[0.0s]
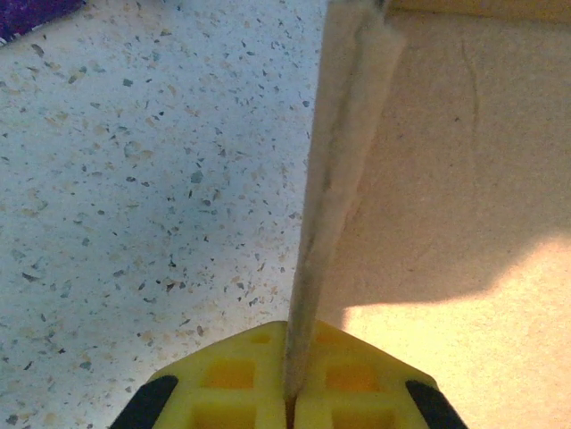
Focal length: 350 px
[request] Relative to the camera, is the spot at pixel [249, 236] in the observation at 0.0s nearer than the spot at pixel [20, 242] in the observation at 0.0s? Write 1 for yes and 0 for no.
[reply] 0
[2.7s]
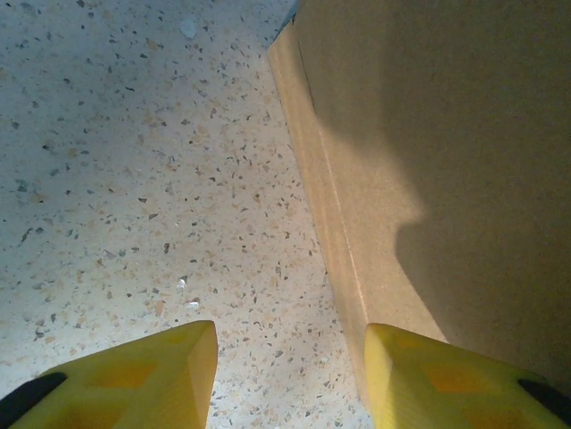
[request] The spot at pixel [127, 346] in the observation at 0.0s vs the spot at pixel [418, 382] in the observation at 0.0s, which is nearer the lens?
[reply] the spot at pixel [418, 382] in the observation at 0.0s
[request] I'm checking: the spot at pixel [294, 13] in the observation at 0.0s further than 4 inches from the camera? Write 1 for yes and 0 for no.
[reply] 1
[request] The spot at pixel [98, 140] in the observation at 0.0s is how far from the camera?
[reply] approx. 4 inches
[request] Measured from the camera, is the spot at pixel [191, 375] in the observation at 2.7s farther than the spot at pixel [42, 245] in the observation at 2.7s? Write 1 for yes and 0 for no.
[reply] 0
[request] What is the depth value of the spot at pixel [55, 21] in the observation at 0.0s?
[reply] approx. 4 inches
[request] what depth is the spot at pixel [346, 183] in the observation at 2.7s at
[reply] approx. 6 inches
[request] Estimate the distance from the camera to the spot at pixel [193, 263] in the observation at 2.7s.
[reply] approx. 6 inches
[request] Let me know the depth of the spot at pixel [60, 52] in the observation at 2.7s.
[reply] approx. 5 inches
